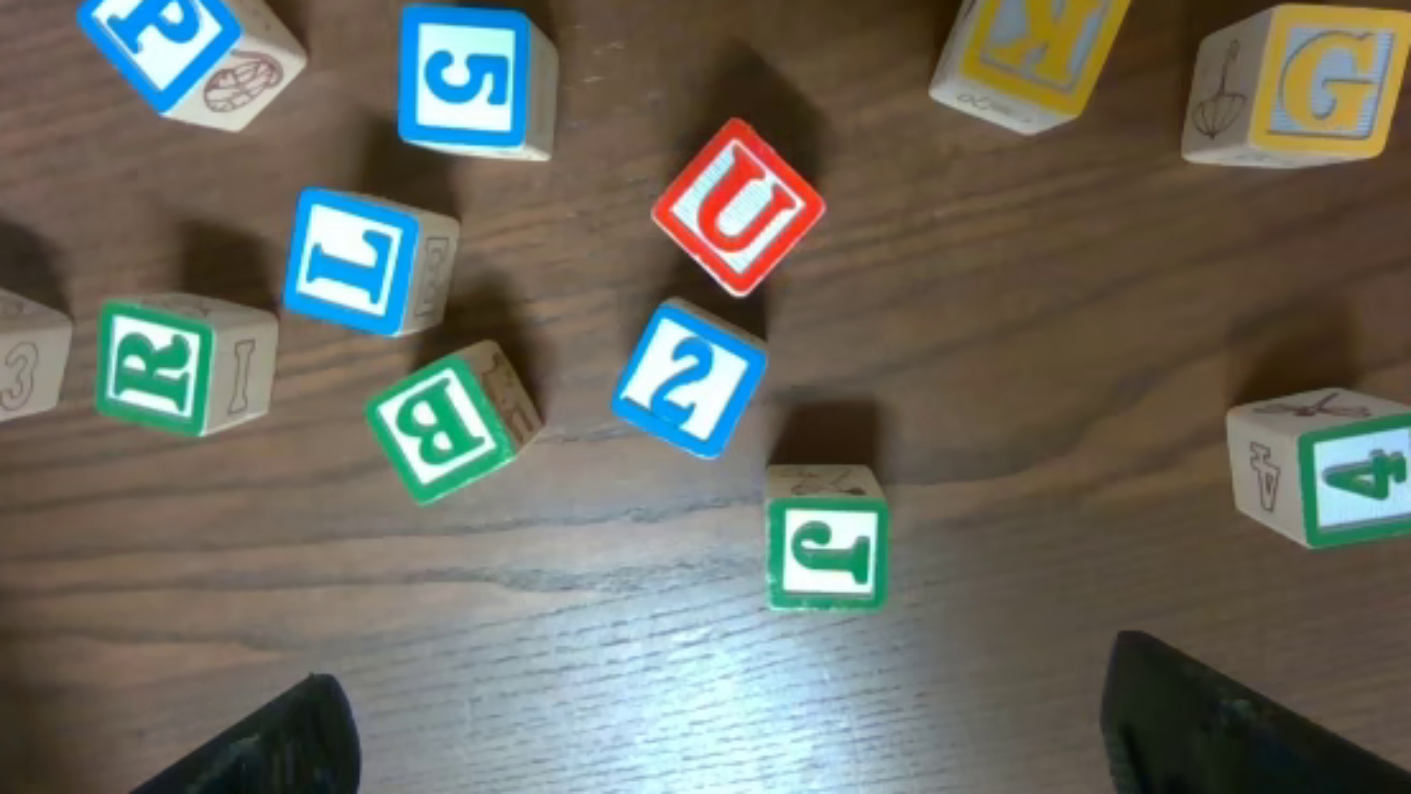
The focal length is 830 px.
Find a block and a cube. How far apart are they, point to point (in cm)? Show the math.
Block: pixel (1330, 448), depth ≈ 19.6 cm
Cube: pixel (1042, 14), depth ≈ 18.0 cm
Difference in the image plane ≈ 12.2 cm
Depth difference = 19.6 − 18.0 = 1.6 cm
Straight-line distance = √(difference in the image plane² + depth difference²) = √(12.2² + 1.6²) = 12.3 cm
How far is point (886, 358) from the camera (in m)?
0.228
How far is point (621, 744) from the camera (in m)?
0.257
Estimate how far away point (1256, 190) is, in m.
0.214
